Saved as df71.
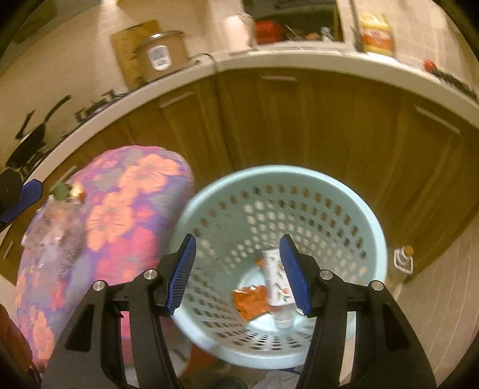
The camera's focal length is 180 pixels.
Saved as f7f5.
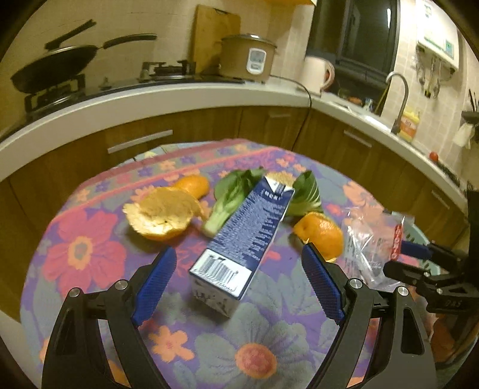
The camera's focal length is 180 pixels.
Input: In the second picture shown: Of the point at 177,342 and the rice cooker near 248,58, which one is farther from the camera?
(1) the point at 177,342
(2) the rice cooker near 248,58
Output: 2
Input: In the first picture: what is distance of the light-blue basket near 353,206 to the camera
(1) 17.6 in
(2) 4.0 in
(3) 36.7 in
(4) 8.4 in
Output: 4
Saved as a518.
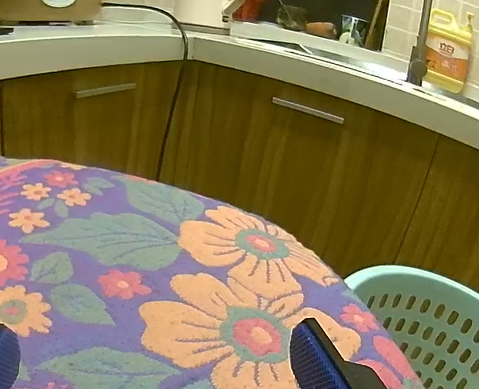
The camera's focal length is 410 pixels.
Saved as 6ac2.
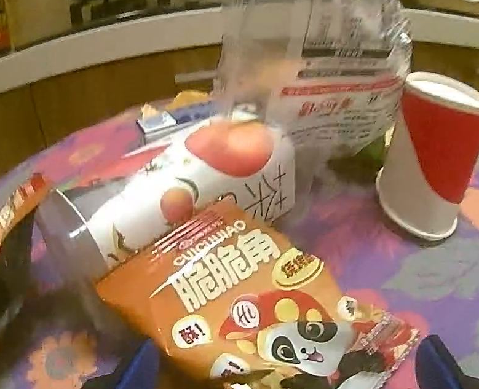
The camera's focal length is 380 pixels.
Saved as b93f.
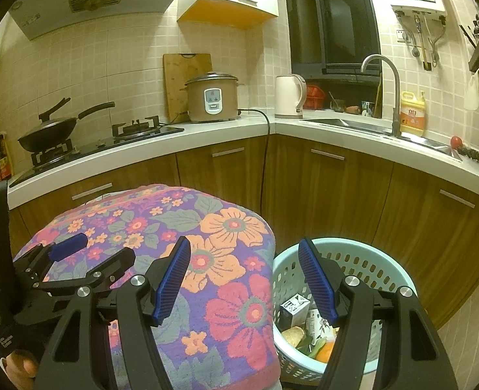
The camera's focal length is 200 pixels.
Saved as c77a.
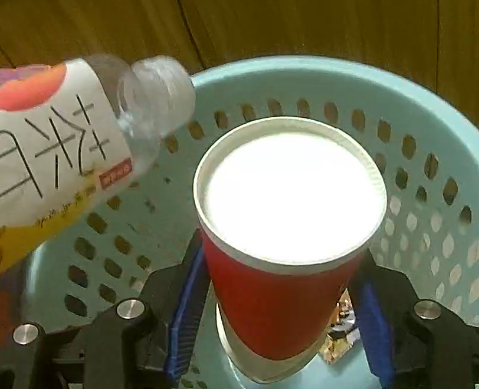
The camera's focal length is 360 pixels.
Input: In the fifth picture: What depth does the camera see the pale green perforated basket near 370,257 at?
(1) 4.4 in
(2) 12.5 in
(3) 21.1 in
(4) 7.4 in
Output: 2
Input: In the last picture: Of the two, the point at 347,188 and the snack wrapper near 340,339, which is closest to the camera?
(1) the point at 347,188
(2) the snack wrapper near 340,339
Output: 1
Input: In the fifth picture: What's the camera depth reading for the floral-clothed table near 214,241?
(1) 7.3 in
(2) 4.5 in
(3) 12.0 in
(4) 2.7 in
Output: 3
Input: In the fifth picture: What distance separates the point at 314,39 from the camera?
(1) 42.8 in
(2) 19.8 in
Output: 1
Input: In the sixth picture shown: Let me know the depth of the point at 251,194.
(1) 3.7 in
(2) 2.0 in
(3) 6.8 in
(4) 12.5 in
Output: 1
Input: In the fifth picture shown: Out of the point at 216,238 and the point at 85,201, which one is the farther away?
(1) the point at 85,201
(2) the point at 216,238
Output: 1
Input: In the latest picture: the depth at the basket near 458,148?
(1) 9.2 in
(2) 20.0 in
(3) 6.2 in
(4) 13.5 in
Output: 3
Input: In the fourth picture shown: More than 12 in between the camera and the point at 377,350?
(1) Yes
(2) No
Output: 2
